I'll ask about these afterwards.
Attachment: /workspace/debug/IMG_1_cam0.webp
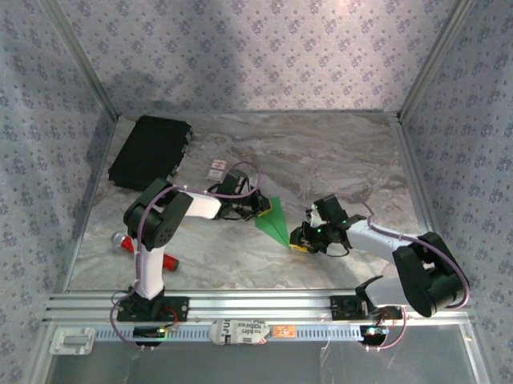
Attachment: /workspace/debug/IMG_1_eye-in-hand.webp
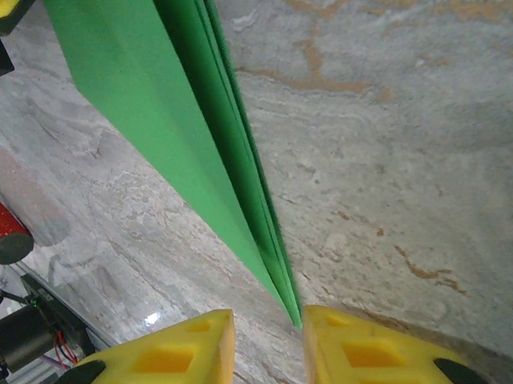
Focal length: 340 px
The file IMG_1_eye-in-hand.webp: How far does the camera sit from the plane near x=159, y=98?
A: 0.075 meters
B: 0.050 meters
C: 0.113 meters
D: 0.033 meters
C
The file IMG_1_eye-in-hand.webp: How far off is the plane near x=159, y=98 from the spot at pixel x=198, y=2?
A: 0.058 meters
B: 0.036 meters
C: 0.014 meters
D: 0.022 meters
B
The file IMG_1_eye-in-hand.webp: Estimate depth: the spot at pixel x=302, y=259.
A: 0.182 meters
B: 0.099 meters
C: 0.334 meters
B
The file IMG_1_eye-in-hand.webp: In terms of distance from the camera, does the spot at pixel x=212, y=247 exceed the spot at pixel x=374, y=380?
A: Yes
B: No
A
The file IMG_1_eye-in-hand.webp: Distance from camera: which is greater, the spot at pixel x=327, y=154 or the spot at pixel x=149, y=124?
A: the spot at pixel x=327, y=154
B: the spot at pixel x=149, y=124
B
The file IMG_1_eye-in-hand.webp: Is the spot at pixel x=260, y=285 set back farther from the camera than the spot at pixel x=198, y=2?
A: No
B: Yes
B
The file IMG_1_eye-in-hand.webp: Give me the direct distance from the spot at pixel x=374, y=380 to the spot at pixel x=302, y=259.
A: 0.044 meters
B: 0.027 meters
A
